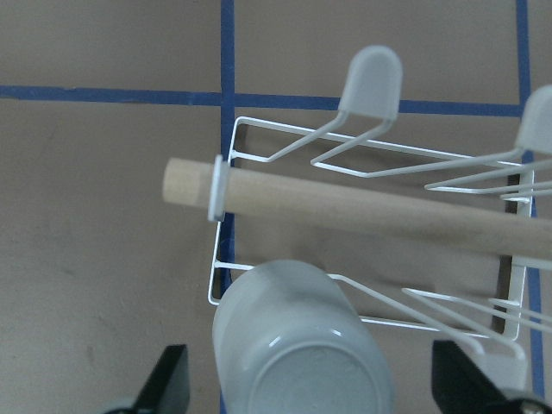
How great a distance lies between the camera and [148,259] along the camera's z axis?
0.279 metres

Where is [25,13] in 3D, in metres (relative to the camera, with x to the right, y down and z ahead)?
(-0.177, -0.136, 0.280)

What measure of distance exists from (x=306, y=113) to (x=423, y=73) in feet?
0.315

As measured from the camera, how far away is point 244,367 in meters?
0.134

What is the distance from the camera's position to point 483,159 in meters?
0.301

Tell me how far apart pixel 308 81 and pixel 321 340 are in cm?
21.4

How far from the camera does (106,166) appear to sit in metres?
0.280

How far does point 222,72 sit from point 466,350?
0.891 feet

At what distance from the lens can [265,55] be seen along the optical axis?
0.966 ft

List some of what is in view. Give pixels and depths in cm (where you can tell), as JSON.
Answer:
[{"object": "wooden rod", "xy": [363, 207], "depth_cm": 12.0}, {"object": "white wire rack", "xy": [216, 244]}, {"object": "IKEA cup", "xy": [297, 350], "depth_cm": 13.1}]

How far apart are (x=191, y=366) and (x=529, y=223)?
23.1 centimetres

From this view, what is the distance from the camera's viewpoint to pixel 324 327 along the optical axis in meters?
0.135

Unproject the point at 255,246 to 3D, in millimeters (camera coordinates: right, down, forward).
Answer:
(-16, 28, 286)

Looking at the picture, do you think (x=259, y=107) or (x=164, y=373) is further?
(x=259, y=107)

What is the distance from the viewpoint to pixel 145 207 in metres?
0.281

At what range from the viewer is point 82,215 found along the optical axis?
10.88 inches

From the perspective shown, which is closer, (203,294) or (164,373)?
(164,373)

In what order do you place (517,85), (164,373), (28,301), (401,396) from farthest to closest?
(517,85), (401,396), (28,301), (164,373)
